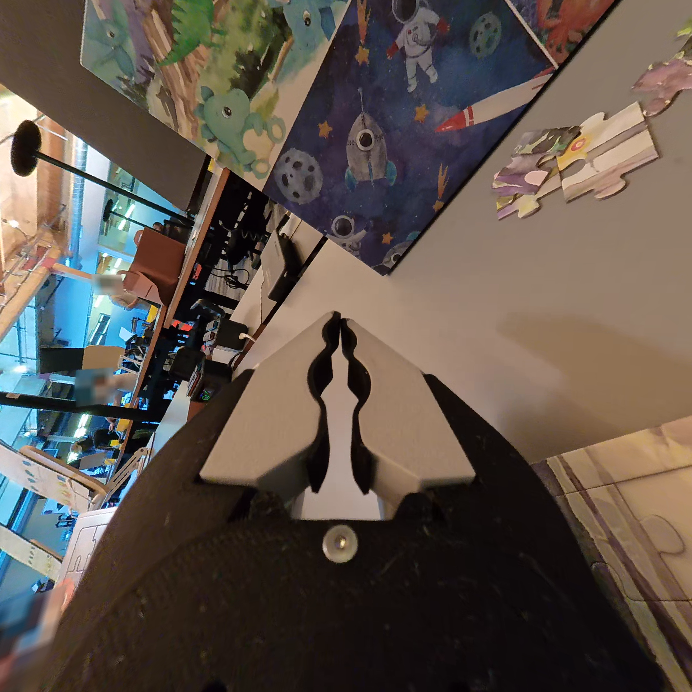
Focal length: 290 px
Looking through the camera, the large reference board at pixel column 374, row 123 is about 7.0 inches away.
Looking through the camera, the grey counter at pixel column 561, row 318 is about 5.1 inches away.
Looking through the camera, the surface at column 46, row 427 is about 196.8 inches away.
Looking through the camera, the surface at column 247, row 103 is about 6.8 inches away.
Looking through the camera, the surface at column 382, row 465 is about 2.7 inches away.
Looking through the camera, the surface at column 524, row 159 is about 6.5 inches away.
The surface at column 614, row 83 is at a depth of 5.4 inches.
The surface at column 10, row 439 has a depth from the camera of 179.3 inches.
